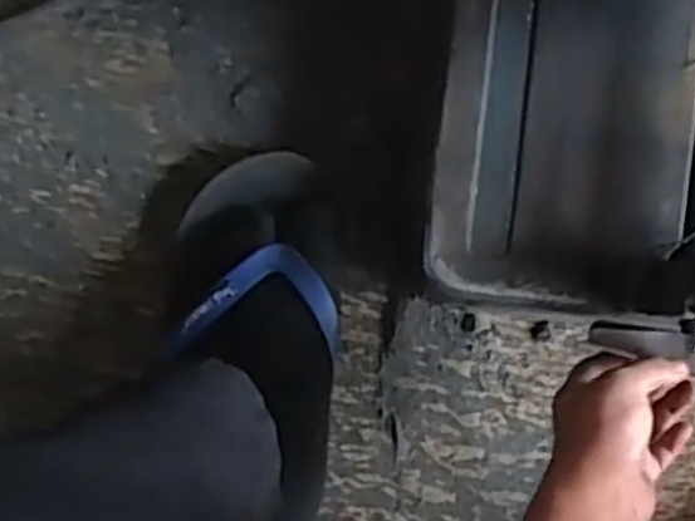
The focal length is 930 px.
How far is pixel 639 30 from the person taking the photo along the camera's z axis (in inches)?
21.87

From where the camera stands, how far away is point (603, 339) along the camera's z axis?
52.2 centimetres

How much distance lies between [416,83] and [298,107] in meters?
0.078

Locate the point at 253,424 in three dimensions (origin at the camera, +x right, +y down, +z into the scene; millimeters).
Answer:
(-42, 74, 427)

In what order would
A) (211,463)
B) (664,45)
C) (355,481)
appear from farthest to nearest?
(355,481) > (664,45) > (211,463)

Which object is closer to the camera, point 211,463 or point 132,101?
point 211,463

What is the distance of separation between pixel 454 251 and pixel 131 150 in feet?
0.715

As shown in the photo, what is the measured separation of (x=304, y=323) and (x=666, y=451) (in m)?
0.228

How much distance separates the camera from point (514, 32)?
22.06 inches

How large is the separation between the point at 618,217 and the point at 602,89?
3.03 inches

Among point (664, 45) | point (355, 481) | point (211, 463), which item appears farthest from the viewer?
point (355, 481)

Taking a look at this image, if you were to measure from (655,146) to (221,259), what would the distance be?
27.3 cm

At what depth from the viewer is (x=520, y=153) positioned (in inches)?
22.05

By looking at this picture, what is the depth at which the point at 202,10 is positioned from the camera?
63.3 cm

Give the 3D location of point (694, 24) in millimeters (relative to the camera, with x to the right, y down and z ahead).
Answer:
(208, -143, 551)

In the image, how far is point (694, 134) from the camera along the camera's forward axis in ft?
1.800

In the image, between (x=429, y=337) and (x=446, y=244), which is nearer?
(x=446, y=244)

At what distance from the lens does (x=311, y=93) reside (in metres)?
0.628

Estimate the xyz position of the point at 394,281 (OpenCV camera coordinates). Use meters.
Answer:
(0.031, 0.014, 0.621)

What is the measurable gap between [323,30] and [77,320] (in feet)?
0.793

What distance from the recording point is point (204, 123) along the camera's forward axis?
629 millimetres

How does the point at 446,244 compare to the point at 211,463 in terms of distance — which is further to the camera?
the point at 446,244

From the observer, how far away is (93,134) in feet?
2.071
